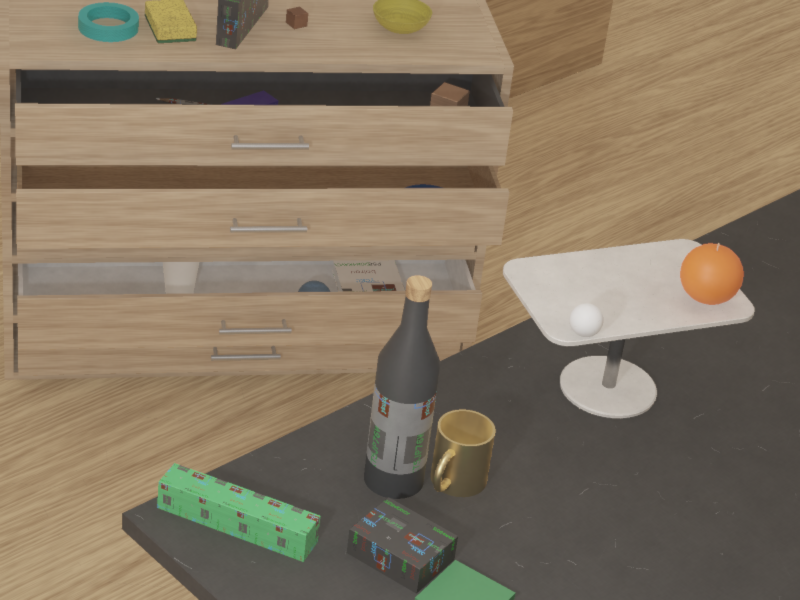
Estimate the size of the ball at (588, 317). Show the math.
Real span ≈ 4.1 cm
Edge pixels: (574, 331), (598, 308)
Span in pixels = √((598 - 574)² + (331 - 308)²) = 33 px
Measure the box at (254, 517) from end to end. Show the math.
Real span ≈ 20.4 cm
Edge pixels: (158, 483), (317, 540)
Span in pixels = √((317 - 158)² + (540 - 483)²) = 169 px
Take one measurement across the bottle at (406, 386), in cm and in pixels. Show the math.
Real span ≈ 7.3 cm
Edge pixels: (375, 383), (436, 390)
Span in pixels = √((436 - 375)² + (390 - 383)²) = 61 px
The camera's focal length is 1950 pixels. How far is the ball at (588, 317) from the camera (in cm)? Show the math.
Depth = focal length · real span / span in pixels = 1950 · 4.1 / 33 = 242.3 cm
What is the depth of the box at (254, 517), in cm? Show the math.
Depth = focal length · real span / span in pixels = 1950 · 20.4 / 169 = 235.4 cm
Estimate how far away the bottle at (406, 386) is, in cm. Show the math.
Depth = focal length · real span / span in pixels = 1950 · 7.3 / 61 = 233.4 cm
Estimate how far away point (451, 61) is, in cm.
347.2
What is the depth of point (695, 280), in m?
2.512
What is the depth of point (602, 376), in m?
2.668
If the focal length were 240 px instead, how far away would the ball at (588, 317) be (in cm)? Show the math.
Depth = focal length · real span / span in pixels = 240 · 4.1 / 33 = 29.8 cm
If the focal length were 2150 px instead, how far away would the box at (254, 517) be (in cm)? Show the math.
Depth = focal length · real span / span in pixels = 2150 · 20.4 / 169 = 259.5 cm
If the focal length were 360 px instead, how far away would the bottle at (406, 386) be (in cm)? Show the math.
Depth = focal length · real span / span in pixels = 360 · 7.3 / 61 = 43.1 cm
